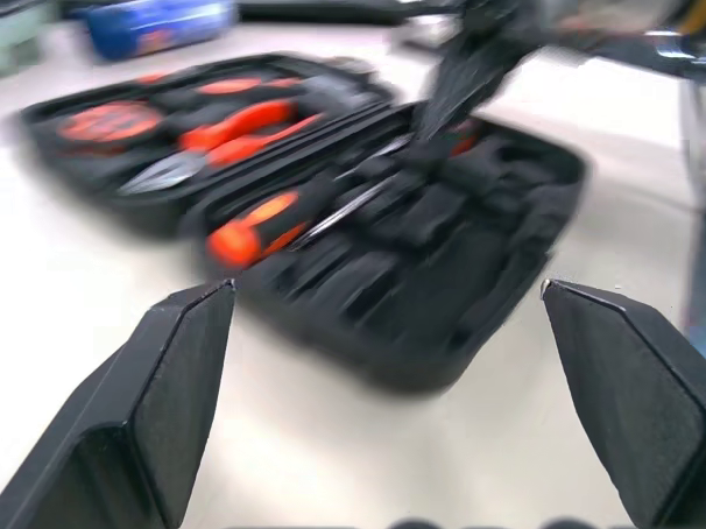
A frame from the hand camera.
Q1. How far back from the lens is pixel [318, 249]? Roughly is fine. Tell me briefly.
A1. 216 mm.

Q2. From where the camera sits, does pixel [21, 43] lie nearer than pixel [447, 191]?
A2. No.

Q3. distance camera pixel [267, 166]
Roughly is fine. Tell me briefly.
A3. 253 mm.

Q4. Farther one, pixel [491, 149] or pixel [242, 283]? Tell me briefly.
A4. Pixel [491, 149] is further away.

Q5. Pixel [520, 131] is how far from the camera? Roughly is fine. Tell me briefly.
A5. Looks like 333 mm.

